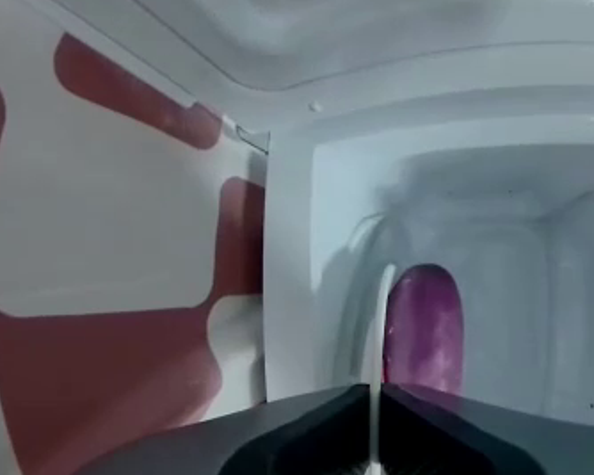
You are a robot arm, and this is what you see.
What's the z-distance of the purple eggplant from the camera? Tell me briefly. It's roughly 12.6 cm from the lens.
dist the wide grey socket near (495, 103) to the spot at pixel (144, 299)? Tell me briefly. I can't see the wide grey socket here.
